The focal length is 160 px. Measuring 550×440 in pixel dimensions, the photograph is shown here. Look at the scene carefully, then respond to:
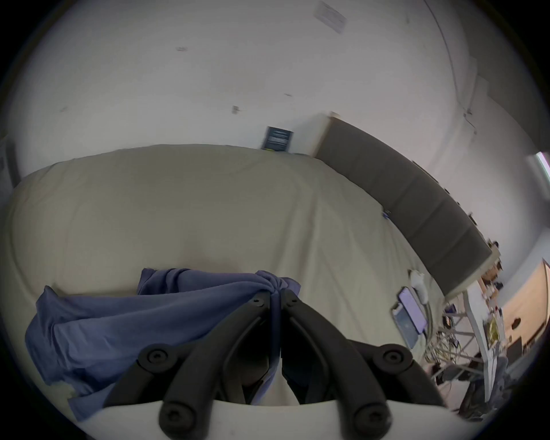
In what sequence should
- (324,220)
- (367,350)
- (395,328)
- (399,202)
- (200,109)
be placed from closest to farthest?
(367,350)
(395,328)
(324,220)
(399,202)
(200,109)

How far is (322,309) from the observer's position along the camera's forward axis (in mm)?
274

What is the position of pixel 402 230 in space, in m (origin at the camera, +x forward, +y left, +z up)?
(0.548, -0.533, -0.042)

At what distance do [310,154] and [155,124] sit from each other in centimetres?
89.0

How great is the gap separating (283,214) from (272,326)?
0.36 metres

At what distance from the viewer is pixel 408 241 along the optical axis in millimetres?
526

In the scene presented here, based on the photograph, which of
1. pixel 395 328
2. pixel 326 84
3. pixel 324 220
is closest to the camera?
pixel 395 328

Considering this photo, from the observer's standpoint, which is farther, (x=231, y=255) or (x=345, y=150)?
(x=345, y=150)

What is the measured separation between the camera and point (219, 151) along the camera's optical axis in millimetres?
607

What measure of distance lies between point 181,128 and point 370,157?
3.029 feet

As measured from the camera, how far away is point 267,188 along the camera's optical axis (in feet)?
1.64

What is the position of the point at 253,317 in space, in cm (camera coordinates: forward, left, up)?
(7.3, 1.1, -5.0)

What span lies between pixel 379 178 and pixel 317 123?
1.866ft

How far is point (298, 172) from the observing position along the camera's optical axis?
2.153 feet

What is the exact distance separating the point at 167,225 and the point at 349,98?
4.010ft

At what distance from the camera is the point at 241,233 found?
342mm

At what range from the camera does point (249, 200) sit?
431mm

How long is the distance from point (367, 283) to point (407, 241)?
14.64 inches

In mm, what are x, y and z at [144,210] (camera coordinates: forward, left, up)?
(289, 291, 22)

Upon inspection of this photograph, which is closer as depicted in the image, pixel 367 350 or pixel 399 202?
pixel 367 350

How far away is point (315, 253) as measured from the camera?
368 mm

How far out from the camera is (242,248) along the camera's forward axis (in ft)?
1.04

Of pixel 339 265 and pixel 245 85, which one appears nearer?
pixel 339 265
